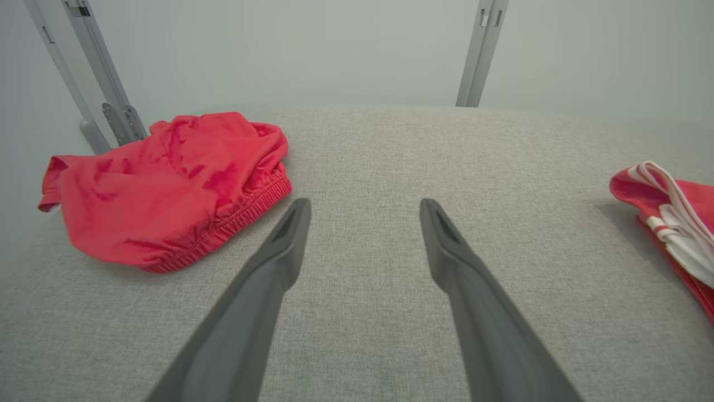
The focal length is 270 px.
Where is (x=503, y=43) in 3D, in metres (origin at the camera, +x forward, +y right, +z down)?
(0.699, 0.384, -0.390)

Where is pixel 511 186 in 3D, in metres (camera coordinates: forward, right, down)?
(0.273, 0.156, -0.007)

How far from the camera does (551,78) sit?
2.503ft

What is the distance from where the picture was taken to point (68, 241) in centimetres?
21.4

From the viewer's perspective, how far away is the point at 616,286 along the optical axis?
0.192 m

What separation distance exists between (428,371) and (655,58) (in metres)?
1.120

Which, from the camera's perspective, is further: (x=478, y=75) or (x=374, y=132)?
(x=478, y=75)

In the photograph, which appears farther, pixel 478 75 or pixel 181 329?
pixel 478 75

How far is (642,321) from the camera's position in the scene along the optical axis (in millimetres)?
174

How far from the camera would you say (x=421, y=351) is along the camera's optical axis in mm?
164

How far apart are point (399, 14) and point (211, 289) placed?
70.2 centimetres

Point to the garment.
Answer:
[669, 223]

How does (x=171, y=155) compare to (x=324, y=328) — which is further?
(x=171, y=155)

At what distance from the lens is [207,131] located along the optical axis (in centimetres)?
32.6

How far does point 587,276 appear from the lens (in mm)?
198

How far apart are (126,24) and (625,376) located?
98.8cm

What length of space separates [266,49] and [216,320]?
29.45 inches

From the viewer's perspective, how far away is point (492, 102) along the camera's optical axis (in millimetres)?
788
